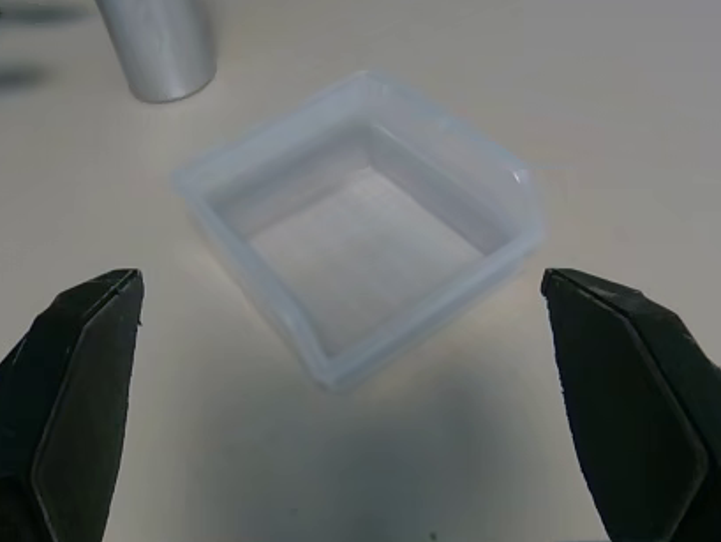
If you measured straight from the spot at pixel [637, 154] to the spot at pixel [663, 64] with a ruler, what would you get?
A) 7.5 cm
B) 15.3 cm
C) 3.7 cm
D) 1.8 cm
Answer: A
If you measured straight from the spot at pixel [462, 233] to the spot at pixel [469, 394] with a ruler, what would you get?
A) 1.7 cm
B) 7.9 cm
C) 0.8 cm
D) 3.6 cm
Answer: B
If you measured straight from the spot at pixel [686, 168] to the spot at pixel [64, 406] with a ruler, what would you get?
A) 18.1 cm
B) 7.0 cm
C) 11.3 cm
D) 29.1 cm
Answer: D
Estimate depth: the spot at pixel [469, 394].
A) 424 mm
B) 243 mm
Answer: B
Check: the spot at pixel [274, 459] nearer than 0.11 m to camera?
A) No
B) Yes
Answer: A
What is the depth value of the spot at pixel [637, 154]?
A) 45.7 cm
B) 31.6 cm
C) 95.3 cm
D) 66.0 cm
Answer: B
